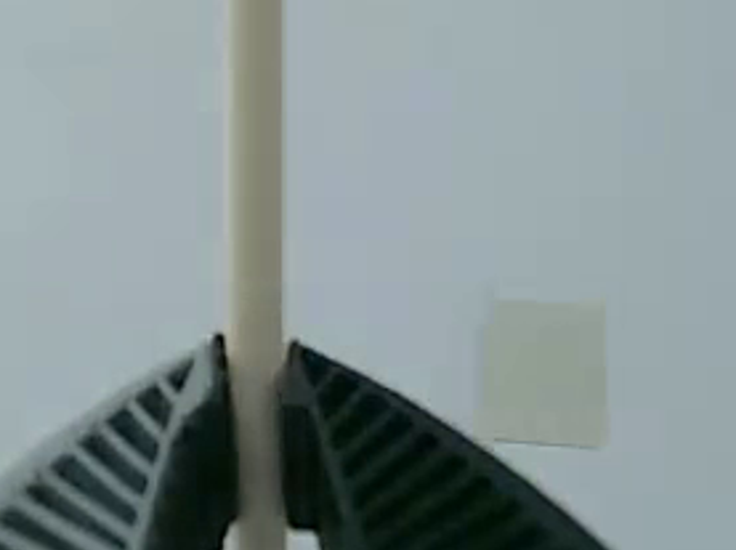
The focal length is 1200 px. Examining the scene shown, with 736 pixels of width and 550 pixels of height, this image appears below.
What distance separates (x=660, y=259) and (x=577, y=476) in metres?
0.10

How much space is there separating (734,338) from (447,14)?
181mm

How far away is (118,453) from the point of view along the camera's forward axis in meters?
0.10

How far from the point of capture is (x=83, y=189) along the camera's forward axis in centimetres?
45.8

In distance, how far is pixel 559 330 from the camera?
496 millimetres

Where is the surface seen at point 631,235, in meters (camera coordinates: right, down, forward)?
(0.110, -0.017, 0.502)

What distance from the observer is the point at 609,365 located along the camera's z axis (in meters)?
0.50

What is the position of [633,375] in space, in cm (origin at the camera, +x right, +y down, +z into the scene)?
(10.9, 4.1, 50.0)

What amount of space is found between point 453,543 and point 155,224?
1.239 ft

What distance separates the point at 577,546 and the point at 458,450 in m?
0.01

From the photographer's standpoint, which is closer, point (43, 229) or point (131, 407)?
point (131, 407)

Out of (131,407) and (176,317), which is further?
(176,317)

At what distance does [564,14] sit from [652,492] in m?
0.20

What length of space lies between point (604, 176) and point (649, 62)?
0.05 meters

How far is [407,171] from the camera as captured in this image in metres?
0.49

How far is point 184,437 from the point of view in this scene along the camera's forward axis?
0.11 metres

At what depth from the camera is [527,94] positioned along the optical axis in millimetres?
497

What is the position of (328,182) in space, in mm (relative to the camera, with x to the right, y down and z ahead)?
(-16, -37, 480)

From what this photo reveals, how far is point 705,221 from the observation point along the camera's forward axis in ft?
1.67

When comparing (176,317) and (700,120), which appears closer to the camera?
(176,317)

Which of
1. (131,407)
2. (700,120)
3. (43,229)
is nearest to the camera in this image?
(131,407)

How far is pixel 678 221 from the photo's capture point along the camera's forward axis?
506 mm

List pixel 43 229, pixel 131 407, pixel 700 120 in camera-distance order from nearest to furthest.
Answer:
pixel 131 407
pixel 43 229
pixel 700 120
